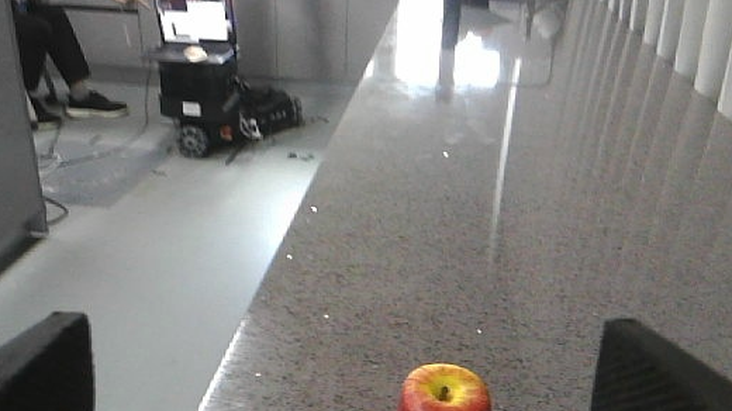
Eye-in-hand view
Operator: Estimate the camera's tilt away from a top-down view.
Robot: 64°
